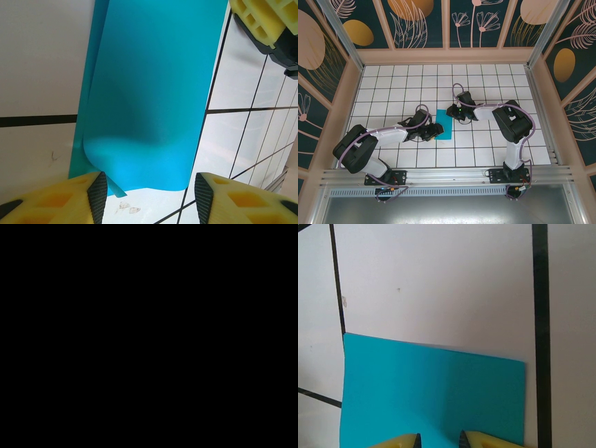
Camera distance of the spot at pixel (411,285)? (in centimetres)
around 10.1 cm
The spot at pixel (463,337) — depth? (in centimetres)
around 8.9 cm
From the camera's point of view, is the spot at pixel (502,357) or the spot at pixel (354,325) farther away?
the spot at pixel (354,325)
Is the camera more than 20 cm away from the sheet at (429,391)? Yes or no?
no
Camera distance of the spot at pixel (373,394)? (in centimetres)
around 12.6 cm
What's the distance to the spot at pixel (510,382) from the camera position? (in centimetres)
around 8.0 cm
Find the real distance, not the image one, between the spot at pixel (373,394) and the sheet at (429,391). (in centimetres)
around 3.8 cm
depth from camera for the spot at pixel (484,347)
(in centimetres)
around 8.4 cm
